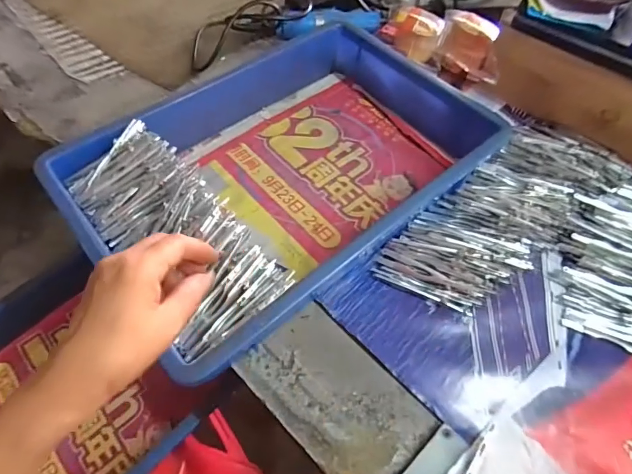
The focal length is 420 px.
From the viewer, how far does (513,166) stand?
52.9cm

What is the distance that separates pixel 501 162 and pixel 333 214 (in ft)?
0.756

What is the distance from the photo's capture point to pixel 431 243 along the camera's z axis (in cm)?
45.9

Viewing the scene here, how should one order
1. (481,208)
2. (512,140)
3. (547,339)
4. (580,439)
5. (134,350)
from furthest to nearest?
(512,140) > (481,208) > (547,339) > (580,439) > (134,350)

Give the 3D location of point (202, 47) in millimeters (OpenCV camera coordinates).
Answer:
(-177, -296, 641)

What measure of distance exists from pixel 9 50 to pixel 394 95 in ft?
1.943

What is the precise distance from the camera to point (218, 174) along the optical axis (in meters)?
0.501

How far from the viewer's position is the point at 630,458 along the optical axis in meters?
0.370

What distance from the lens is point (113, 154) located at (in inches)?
16.79

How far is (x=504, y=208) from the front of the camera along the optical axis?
482 mm

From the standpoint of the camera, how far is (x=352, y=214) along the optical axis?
0.484m

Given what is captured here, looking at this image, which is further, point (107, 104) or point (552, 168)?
point (107, 104)

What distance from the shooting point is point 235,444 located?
2.763 feet

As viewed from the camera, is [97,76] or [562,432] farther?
[97,76]

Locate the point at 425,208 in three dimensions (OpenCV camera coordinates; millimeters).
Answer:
(127, -33, 490)

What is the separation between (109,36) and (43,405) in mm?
623

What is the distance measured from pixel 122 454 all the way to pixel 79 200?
30.8 cm

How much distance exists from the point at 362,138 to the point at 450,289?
9.01 inches

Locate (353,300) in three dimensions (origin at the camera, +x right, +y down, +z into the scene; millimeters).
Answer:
(38, 64, 430)

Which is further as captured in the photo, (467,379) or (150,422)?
(150,422)

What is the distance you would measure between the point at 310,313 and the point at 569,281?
27.7 cm

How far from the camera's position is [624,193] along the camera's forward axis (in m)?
0.516

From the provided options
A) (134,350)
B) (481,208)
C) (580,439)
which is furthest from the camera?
(481,208)
